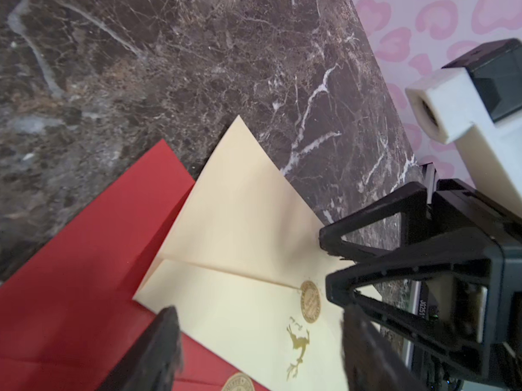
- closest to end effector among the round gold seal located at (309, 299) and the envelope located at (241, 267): envelope
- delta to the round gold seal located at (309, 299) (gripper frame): right 3.2 cm, down 7.9 cm, forward 7.1 cm
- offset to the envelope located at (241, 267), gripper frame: left 1.1 cm, down 3.3 cm, forward 5.3 cm
